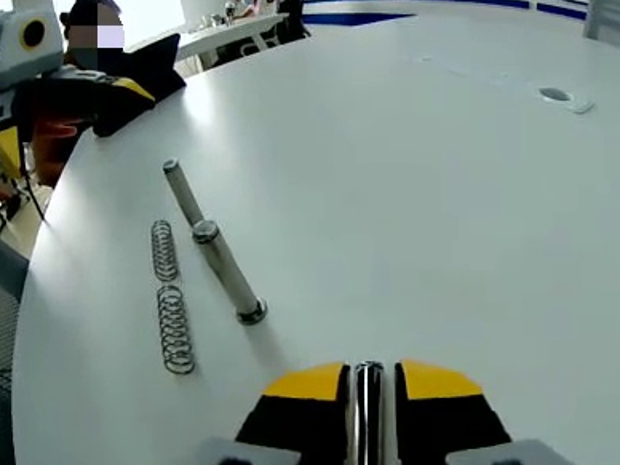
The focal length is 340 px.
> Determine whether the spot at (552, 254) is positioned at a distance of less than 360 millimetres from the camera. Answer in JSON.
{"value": true}
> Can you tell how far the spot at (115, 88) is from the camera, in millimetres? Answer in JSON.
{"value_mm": 230}
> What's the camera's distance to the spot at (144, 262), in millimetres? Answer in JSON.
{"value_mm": 222}
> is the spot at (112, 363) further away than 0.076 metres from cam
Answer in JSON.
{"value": true}
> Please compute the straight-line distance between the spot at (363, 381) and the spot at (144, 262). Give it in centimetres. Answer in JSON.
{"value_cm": 17.4}
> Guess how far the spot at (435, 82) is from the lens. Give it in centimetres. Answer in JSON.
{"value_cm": 36.8}
